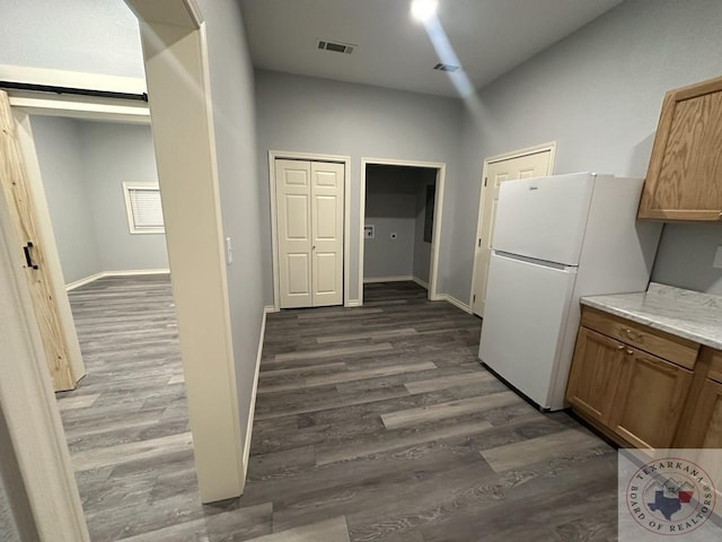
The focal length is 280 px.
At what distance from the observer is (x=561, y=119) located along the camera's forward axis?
267 centimetres

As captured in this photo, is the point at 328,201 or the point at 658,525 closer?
the point at 658,525

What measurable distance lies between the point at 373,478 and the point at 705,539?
1562mm

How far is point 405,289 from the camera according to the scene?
517cm

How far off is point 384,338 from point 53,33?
361 cm

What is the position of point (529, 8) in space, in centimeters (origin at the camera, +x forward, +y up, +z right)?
(223, 206, 133)

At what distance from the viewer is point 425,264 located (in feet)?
17.3

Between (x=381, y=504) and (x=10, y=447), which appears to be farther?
(x=381, y=504)

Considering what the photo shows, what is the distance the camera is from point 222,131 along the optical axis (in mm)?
1407

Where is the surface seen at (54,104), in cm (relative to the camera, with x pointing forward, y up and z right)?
(199, 117, -215)

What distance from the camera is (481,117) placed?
3.72 metres

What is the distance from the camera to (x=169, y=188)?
43.3 inches

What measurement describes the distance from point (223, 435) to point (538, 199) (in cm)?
245

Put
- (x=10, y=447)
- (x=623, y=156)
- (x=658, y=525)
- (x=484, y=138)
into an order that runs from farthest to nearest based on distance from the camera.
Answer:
(x=484, y=138) > (x=623, y=156) > (x=658, y=525) > (x=10, y=447)

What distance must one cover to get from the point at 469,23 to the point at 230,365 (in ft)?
10.4

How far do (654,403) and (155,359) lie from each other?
376cm

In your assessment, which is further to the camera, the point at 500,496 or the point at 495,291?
the point at 495,291

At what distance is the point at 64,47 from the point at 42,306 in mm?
1840

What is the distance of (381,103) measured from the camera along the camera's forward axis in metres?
3.76

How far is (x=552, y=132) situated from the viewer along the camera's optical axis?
2.77m

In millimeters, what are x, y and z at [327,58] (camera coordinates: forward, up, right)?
(3047, 2282, -357)

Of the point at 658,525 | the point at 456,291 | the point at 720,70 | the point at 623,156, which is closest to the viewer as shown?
the point at 658,525

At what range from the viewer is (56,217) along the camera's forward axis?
4578 mm
